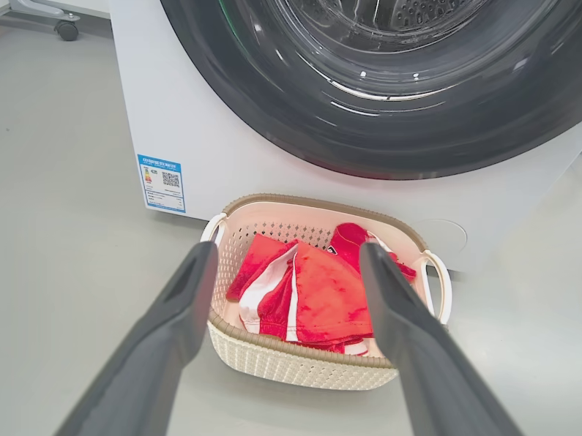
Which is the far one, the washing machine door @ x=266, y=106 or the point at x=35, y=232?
The point at x=35, y=232 is deeper.
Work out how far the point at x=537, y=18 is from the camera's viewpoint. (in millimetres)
Roughly 275 millimetres.
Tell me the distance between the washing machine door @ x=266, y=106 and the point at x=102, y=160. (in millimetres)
Around 376 millimetres.
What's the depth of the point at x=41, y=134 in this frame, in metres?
Maybe 0.594 metres.
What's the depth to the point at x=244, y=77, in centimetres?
Roughly 32.8 centimetres from the viewpoint.
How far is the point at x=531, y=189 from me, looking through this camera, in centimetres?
Roughly 40.4 centimetres.
